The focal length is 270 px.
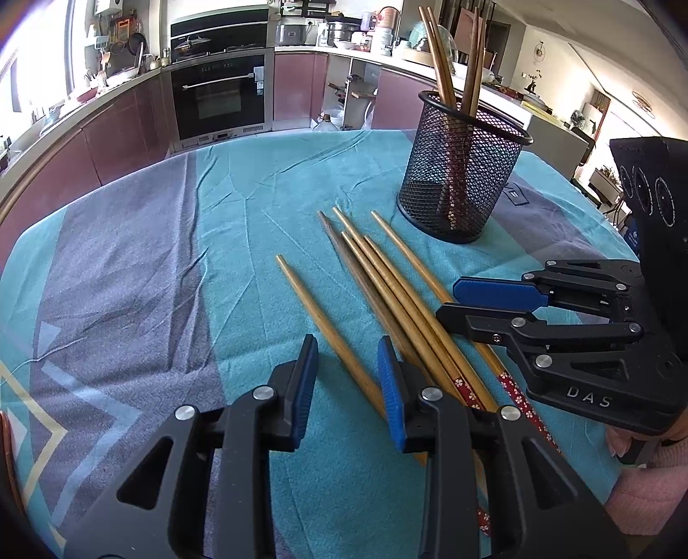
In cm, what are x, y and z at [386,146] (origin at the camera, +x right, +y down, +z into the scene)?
(4.5, -14.6, 26.9)

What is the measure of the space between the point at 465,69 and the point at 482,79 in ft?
0.261

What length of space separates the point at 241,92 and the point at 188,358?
216.9cm

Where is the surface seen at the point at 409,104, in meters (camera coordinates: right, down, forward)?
(0.256, -0.698, 0.886)

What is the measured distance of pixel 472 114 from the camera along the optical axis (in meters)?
0.161

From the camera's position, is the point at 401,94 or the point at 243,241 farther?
the point at 401,94

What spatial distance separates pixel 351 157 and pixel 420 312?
6.99 inches

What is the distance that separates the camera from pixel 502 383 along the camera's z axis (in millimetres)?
114

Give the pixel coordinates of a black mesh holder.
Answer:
[462,172]

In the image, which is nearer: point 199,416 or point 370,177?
point 199,416

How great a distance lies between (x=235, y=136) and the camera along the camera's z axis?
182.4 cm

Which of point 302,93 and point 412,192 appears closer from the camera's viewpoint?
point 412,192

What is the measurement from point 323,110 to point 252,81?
0.624 m

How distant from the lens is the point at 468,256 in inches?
6.95

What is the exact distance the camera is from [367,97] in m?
1.272

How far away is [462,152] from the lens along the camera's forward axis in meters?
0.137

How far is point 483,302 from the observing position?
5.46 inches

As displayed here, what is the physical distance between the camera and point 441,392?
76mm
